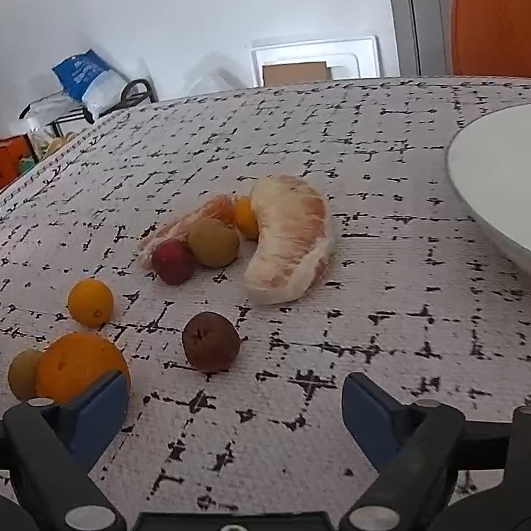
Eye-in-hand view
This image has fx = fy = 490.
Drag the small yellow-green fruit @ 25,371 horizontally toward the nearest side edge of the frame. Which of its sides is at the front, right or left?
A: right B: left
B: left

If the photo were read like a map with north at the top, which of the small yellow-green fruit @ 25,371 or the pomelo wedge @ 288,237 would be further south?
A: the pomelo wedge B: the small yellow-green fruit
B: the small yellow-green fruit

If the brown fruit @ 211,340 got shoved toward the small orange citrus @ 91,301, would it move to the right from the camera's view?
A: no B: yes
A: no

If a sideways scanning beam hits the pomelo wedge @ 288,237 after the small yellow-green fruit @ 25,371, is it travelling toward the left or right?
A: right B: left
A: right

Rotating the picture 90 degrees counterclockwise, which would sit farther left, the brown fruit @ 211,340 or the pomelo wedge @ 288,237?
A: the pomelo wedge B: the brown fruit
A: the pomelo wedge

If one arm comes in from the left edge of the photo and another from the right, which arm is nearer to the small orange citrus @ 91,301, left or right?
A: right B: left
B: left

